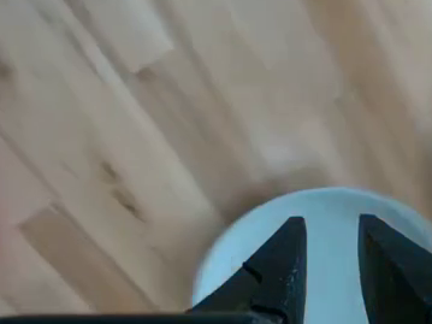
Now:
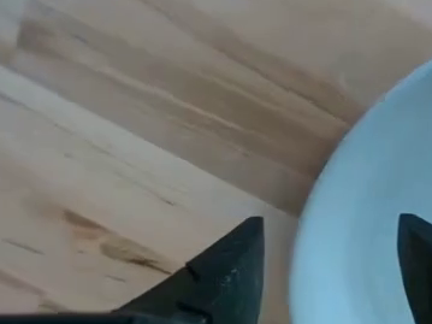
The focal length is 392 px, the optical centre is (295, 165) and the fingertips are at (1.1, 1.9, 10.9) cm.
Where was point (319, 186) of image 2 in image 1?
[248, 215]
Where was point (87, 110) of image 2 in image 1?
[150, 120]
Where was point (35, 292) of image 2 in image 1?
[54, 193]
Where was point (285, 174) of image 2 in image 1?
[232, 199]
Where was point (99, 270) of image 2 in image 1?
[103, 202]
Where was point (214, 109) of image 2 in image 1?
[216, 151]
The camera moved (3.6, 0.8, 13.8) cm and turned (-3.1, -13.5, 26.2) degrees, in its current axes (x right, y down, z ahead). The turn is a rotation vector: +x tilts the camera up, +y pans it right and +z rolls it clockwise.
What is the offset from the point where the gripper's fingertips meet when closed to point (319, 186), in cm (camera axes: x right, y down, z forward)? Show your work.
Same point in image 1: (248, 215)
Lens distortion: small
With the camera's turn undone = (248, 215) rotated by (3.1, 13.5, -26.2) degrees = (360, 189)
Parallax in x = 360 − 319 = 41 px
Pixels from centre = 360 − 295 = 65 px
Depth = (focal length × move right − pixels from centre × move ahead) ÷ parallax = (392 × 3.6 − 65 × 13.8) ÷ 41 = (1411.2 − 897) ÷ 41 = 514.2 ÷ 41 = 12.5 cm
Right of the camera = (x − centre x) × depth ÷ focal length = (319 − 295) × 12.5 ÷ 392 = 0.8 cm
Down from the camera = (y − centre y) × depth ÷ focal length = (186 − 165) × 12.5 ÷ 392 = 0.7 cm
From the fingertips = (right, down, depth) − fingertips = (0.8, 0.7, 12.5) − (1.1, 1.9, 10.9) = (-0.3, -1.2, 1.6) cm
Would the fingertips close on that exact spot? no
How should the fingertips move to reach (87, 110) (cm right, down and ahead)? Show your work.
Same point in image 1: (150, 120)
Lens distortion: small
With the camera's turn undone = (150, 120) rotated by (3.1, 13.5, -26.2) degrees = (236, 147)
Parallax in x = 236 − 87 = 149 px
Pixels from centre = 236 − 295 = -59 px
Depth = (focal length × move right − pixels from centre × move ahead) ÷ parallax = (392 × 3.6 − (-59) × 13.8) ÷ 149 = (1411.2 − (-814.2)) ÷ 149 = 2225.4 ÷ 149 = 14.9 cm
Right of the camera = (x − centre x) × depth ÷ focal length = (87 − 295) × 14.9 ÷ 392 = -7.9 cm
Down from the camera = (y − centre y) × depth ÷ focal length = (110 − 165) × 14.9 ÷ 392 = -2.1 cm
From the fingertips = (right, down, depth) − fingertips = (-7.9, -2.1, 14.9) − (1.1, 1.9, 10.9) = (-9.0, -4.0, 4.0) cm
Would the fingertips close on that exact spot? no
